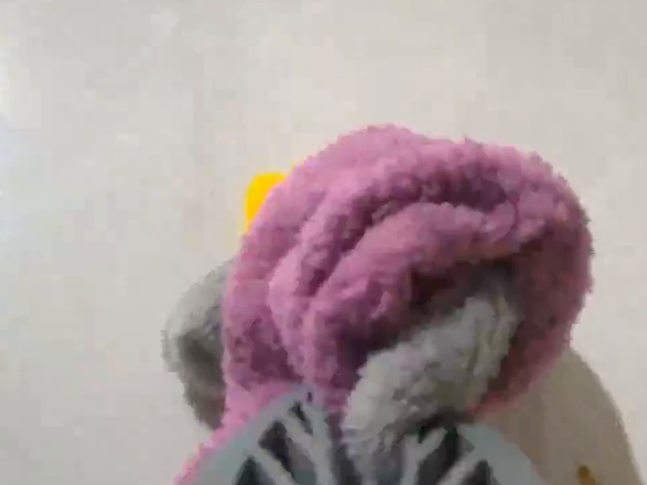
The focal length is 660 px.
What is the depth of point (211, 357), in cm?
13.8
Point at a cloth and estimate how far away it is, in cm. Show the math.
Position in the image: (410, 269)
Edge pixels: (265, 202), (428, 421)
Size in pixels = √((428 − 265)² + (421 − 202)²) = 273 px
Real size ≈ 4.4 cm
Depth = focal length × real size / size in pixels = 660 × 4.4 / 273 = 10.6 cm
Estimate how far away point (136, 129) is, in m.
0.18
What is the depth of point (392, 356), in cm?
9.7
